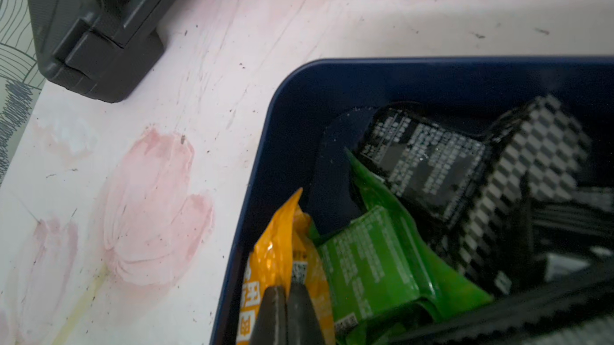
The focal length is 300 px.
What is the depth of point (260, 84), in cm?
19.5
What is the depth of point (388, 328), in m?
0.110
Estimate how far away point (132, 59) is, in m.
0.234
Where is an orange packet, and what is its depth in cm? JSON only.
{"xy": [284, 260], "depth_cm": 8.9}
